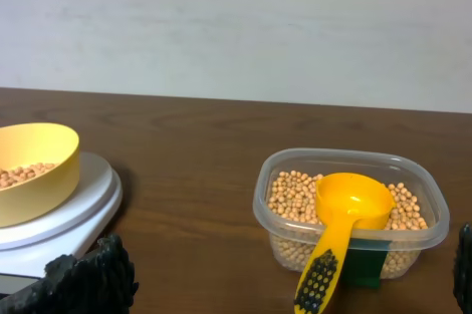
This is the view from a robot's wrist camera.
In the photo, the scale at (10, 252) is found to the left of the gripper.
The Euclidean distance from the gripper fingertips to the bowl at (8, 147) is 36.6cm.
Aligning the TCP with the yellow scoop requires a shift to the right.
For the fingertips to be even with the scale, the arm must advance 13.7cm.
